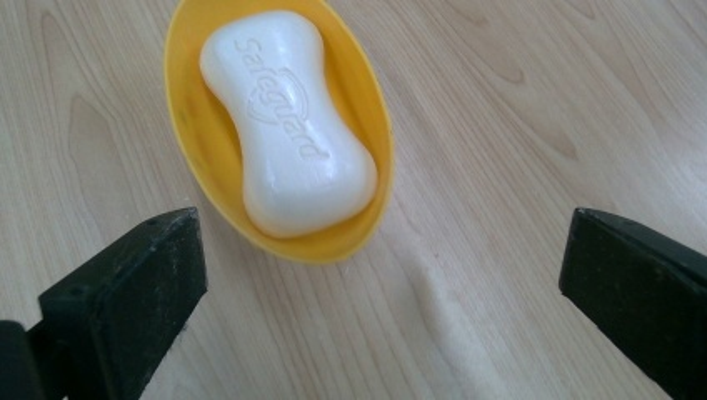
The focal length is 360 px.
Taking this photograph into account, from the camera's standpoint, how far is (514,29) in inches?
8.33

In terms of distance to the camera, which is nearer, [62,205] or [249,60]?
[249,60]

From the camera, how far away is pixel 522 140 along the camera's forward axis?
19.3 centimetres

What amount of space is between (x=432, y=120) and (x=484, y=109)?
30 mm

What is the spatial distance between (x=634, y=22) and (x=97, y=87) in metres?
0.311

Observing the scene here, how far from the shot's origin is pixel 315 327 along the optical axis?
6.53 inches

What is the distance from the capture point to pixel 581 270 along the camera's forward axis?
0.083m

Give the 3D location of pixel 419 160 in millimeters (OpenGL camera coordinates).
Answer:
(35, 20, -189)

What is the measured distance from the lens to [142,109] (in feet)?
0.636

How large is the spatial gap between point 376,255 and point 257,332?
65 millimetres

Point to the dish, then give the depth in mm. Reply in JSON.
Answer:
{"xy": [189, 140], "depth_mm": 132}

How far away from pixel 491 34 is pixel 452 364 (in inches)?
7.13

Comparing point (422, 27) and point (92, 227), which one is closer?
point (92, 227)

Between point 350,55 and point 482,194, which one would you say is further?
point 482,194

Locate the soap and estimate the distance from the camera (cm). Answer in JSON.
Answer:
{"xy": [287, 125], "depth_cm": 13.0}

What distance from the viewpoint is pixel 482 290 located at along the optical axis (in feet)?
0.563

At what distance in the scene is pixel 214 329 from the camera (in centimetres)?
16.5

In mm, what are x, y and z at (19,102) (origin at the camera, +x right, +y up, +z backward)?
(-180, 52, -194)

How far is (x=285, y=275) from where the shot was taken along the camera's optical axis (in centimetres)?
17.2
